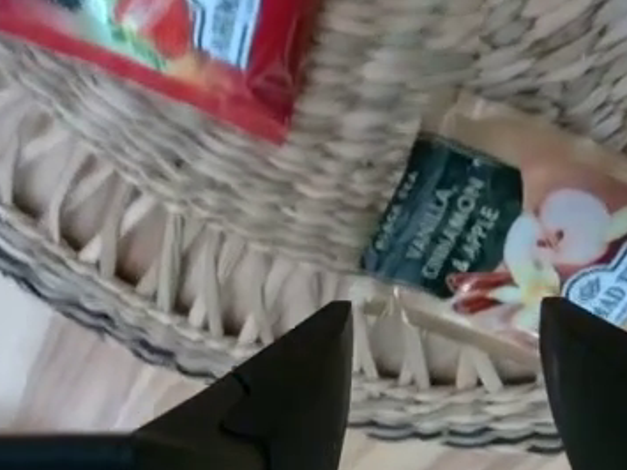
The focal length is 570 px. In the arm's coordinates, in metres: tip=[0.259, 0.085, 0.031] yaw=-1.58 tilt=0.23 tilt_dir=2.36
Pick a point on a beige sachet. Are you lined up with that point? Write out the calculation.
Beige sachet: pixel (553, 241)
Where the gripper would land: (461, 245)
Error right in the image ≈ 0.022 m
Error up in the image ≈ 0.003 m
Image right, in the arm's axes = (cos(yaw), sin(yaw)) = (cos(-1.58), sin(-1.58)) = (-0.009, -1.000)
Image up, in the arm's axes = (-sin(yaw), cos(yaw)) = (1.000, -0.009)
Move = error right × image right + error up × image up = 0.022 × (-0.009, -1.000) + 0.003 × (1.000, -0.009) = (0.003, -0.022) m
New position = tip + move = (0.259, 0.085) + (0.003, -0.022) = (0.262, 0.063) m
Length of the move = √(0.003² + (-0.022)²) = 0.022 m
Lined up (within 0.02 m)? 0.022 ≥ 0.02, so no
